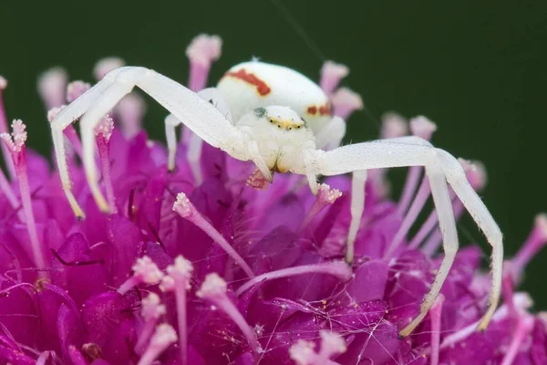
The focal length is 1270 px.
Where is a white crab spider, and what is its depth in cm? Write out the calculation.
Position in the image: (284, 145)
Edge pixels: (87, 90), (492, 218)
Apparent size = √((492 − 87)² + (218 − 90)²) = 425 px
Actual size ≈ 1.6 cm
Depth = focal length × actual size ÷ apparent size = 1270 × 1.6 ÷ 425 = 4.8 cm
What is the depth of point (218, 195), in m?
0.05
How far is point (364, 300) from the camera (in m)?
0.05
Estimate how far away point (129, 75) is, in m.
0.04
